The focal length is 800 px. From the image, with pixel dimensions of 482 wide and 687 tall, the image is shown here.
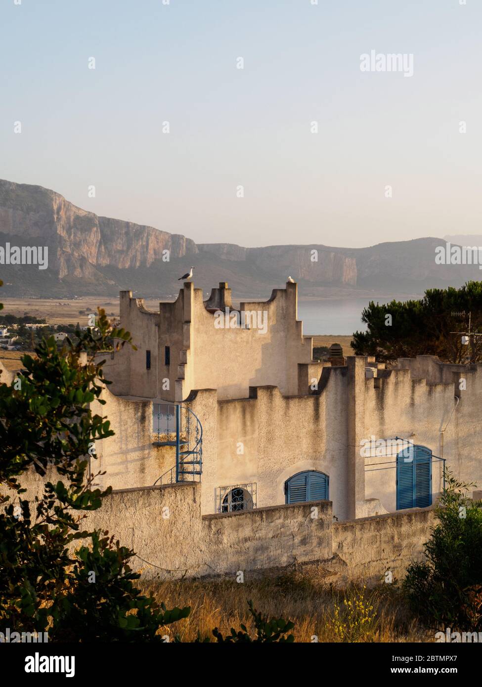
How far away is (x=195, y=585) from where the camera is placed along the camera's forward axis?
15414 mm

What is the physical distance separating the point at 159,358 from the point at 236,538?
14.2 m

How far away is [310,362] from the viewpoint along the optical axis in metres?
29.7

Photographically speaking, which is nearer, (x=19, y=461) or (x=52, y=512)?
(x=19, y=461)

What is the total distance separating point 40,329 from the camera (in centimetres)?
5622

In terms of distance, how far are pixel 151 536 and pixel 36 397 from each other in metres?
9.32

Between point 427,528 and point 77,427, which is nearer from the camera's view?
point 77,427

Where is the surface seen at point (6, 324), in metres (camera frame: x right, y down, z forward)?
(-21.91, -1.78, 74.50)

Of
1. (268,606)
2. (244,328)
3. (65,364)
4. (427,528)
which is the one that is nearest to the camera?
(65,364)

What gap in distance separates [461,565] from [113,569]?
11459 mm

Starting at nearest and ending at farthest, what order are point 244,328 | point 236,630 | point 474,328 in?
point 236,630 < point 244,328 < point 474,328

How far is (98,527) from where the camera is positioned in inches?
581

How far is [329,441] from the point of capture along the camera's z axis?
2445 cm

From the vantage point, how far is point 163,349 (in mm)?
29656

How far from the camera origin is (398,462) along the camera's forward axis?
26.1 m

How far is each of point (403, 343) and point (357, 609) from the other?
33566 millimetres

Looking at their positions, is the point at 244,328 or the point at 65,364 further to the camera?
the point at 244,328

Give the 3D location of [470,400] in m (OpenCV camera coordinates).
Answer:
(8.00, 1.99, 27.78)

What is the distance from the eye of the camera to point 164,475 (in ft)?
67.3

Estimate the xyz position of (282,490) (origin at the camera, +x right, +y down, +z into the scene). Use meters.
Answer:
(1.21, 4.32, 23.41)

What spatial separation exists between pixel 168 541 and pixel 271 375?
14640 millimetres

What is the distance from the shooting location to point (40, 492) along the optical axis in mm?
15047

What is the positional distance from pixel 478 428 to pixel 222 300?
10.7 meters
